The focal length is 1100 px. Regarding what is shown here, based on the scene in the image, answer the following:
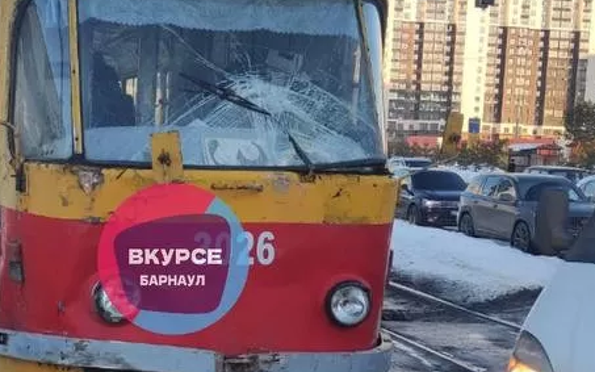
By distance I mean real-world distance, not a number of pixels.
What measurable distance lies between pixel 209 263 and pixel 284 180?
51 cm

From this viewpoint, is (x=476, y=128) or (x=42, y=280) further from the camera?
(x=476, y=128)

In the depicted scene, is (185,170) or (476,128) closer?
(185,170)

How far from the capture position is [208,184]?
486 cm

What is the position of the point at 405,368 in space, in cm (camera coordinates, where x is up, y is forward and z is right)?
(-155, 940, 91)

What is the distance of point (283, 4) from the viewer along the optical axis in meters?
5.47

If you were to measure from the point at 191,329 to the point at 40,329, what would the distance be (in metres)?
0.69

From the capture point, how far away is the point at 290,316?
504 centimetres

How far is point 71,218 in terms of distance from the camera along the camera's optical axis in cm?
474

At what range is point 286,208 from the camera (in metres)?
4.98

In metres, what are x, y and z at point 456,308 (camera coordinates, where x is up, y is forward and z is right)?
(-1.50, 13.74, 1.94)

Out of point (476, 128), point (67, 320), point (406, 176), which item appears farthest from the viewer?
point (476, 128)

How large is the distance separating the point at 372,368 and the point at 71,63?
1991 millimetres

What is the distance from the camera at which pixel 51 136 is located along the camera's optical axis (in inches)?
197

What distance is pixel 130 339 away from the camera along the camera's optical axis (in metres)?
4.79

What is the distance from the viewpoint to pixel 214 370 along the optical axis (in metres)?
4.81

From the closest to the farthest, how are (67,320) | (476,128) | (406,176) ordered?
(67,320), (406,176), (476,128)

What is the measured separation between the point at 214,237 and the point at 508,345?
6.79 m

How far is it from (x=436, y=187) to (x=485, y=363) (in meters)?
19.7

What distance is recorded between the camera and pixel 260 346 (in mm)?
4980

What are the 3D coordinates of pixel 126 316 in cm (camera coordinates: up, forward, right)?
(-57, 479, -75)

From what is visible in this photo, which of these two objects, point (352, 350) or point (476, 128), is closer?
point (352, 350)

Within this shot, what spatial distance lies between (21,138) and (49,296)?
0.80 meters
